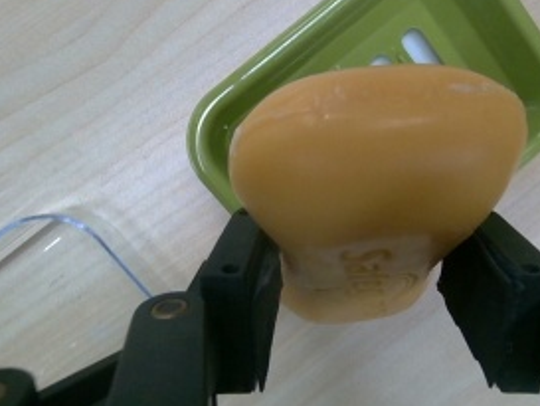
**From the camera's point of view, is the point at 398,195 more than 10 centimetres away?**
Nope

**The point at 179,254 closer than the point at 337,135?**
Nope

**From this vantage point, how far off is the point at 232,117, in centimetres? Round it. Digits only.**
16

**Say how far the point at 107,165 is from the point at 398,195. Measure in centimetres. Round it. Digits only.**
15

**How much distance separates the camera from the point at 107,165, in centimetres? Round it. Digits only.**
19

**does the point at 115,10 exceed 10 centimetres in distance from the camera**
Yep

**Camera distance of the point at 42,139, in centimetres? Round it. Digits only.**
18

